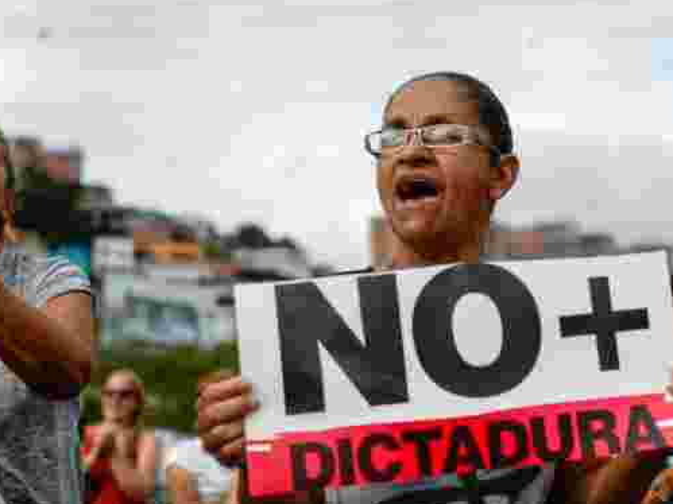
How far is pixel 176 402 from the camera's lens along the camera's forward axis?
3184 inches

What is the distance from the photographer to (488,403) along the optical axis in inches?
108

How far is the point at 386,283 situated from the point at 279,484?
1.41 ft

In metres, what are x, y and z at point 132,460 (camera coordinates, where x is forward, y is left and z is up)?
(8.56, 1.17, -1.20)

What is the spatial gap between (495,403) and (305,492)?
39 cm

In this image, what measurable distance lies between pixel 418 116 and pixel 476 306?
42cm

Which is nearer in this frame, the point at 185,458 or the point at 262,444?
the point at 262,444

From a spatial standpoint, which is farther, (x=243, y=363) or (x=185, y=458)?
(x=185, y=458)

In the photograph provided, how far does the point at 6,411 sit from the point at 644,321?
133cm

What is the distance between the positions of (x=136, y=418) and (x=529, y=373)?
6040 mm

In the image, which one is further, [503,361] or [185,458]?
[185,458]

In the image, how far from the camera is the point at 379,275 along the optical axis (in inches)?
109

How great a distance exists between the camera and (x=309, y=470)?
8.72ft

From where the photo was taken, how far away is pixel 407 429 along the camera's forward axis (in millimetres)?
2724

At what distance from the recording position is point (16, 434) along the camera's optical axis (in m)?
3.12

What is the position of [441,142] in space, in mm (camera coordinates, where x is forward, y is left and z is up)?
(2909, -209, 219)

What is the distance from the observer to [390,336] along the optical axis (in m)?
2.78

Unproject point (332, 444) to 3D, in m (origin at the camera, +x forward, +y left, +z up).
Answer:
(2.69, 0.01, -0.35)

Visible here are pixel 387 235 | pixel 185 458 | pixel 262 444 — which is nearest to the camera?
pixel 262 444

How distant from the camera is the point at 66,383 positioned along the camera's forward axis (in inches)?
121

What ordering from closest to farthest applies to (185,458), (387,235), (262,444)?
1. (262,444)
2. (387,235)
3. (185,458)

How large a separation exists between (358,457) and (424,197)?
55 cm

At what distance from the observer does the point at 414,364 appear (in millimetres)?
2775
